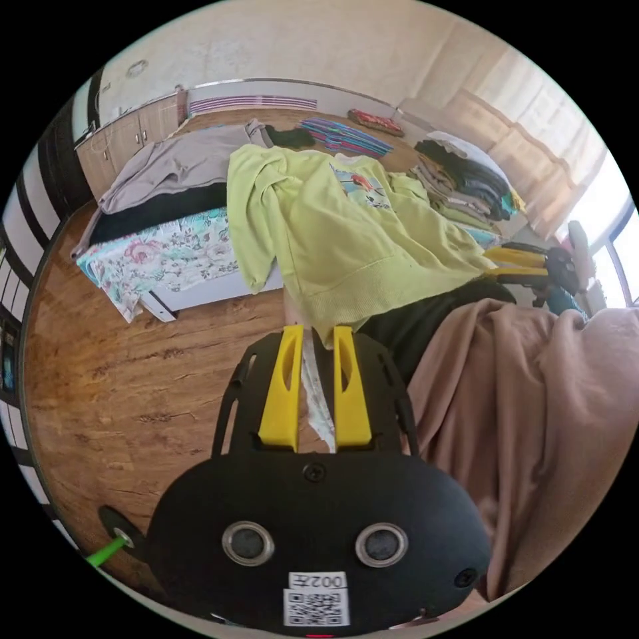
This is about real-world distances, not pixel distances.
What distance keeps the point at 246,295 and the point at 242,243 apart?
0.507 meters

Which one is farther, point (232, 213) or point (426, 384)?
point (232, 213)

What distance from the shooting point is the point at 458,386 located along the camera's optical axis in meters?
0.150

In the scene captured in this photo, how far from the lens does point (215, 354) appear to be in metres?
0.799

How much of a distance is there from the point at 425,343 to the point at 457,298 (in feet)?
0.432

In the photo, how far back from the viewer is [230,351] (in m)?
0.824

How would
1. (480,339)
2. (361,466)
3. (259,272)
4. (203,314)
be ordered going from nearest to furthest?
(361,466)
(480,339)
(259,272)
(203,314)

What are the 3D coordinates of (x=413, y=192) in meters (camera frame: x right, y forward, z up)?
(0.330, 0.536, 0.481)

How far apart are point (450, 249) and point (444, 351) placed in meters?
0.296

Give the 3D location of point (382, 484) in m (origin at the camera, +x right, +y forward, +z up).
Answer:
(0.018, 0.042, -0.047)

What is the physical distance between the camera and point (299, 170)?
1.453 ft

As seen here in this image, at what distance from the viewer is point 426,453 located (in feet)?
0.442

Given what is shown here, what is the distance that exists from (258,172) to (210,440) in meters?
0.975

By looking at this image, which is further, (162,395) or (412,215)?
(162,395)

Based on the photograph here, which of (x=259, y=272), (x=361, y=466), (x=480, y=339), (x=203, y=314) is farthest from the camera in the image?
(x=203, y=314)

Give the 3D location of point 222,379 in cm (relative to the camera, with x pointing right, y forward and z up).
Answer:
(-45.6, 76.3, -24.7)

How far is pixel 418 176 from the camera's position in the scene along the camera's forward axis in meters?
0.690

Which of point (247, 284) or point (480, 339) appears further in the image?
point (247, 284)

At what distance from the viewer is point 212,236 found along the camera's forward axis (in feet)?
1.454

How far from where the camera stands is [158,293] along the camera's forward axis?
576mm

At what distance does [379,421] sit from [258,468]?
47 millimetres

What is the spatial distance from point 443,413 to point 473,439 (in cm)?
3.9

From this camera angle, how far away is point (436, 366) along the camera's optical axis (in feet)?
0.562
